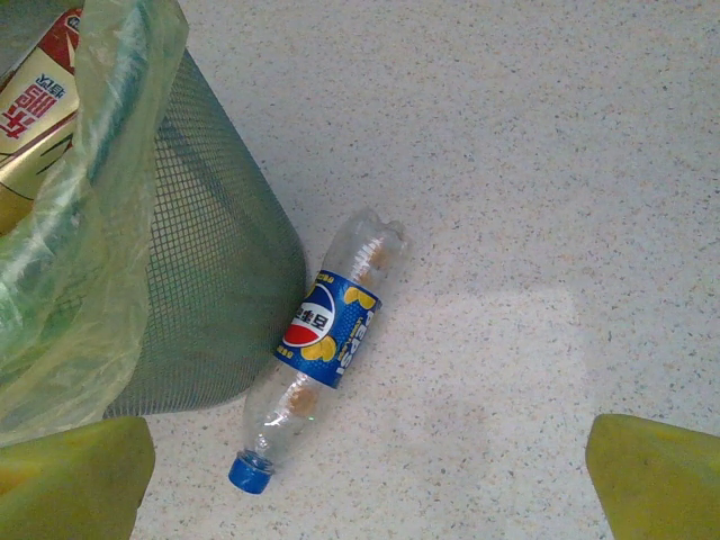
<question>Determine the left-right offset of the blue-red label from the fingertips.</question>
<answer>The off-center distance of the blue-red label from the gripper centerline is 3.1 cm left.</answer>
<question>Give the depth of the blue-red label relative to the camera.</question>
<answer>The camera's distance to the blue-red label comes out to 32.6 cm.</answer>
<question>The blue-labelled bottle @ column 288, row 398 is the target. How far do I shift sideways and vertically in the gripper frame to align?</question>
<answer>In gripper coordinates, pointing the fingers straight at the blue-labelled bottle @ column 288, row 398 calls for a shift of 5.6 cm left and 15.1 cm down.</answer>
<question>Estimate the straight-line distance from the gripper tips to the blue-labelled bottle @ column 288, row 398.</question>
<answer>From the fingertips, the distance to the blue-labelled bottle comes to 24.1 cm.</answer>
